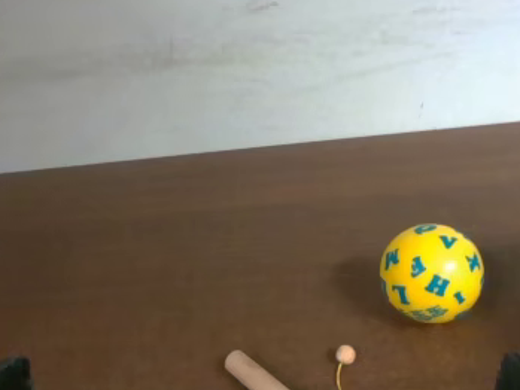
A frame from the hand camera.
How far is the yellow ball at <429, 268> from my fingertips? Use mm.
242mm
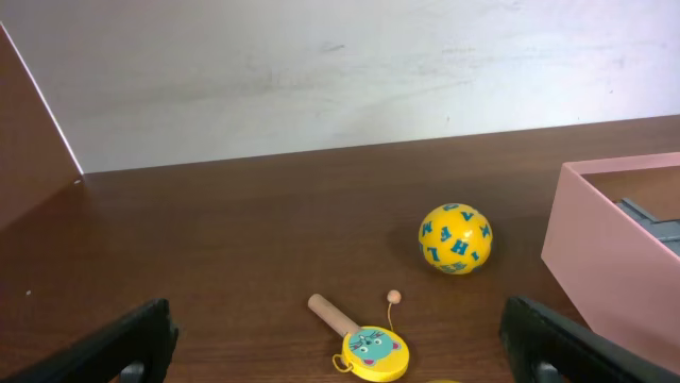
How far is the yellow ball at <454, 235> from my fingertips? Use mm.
242mm
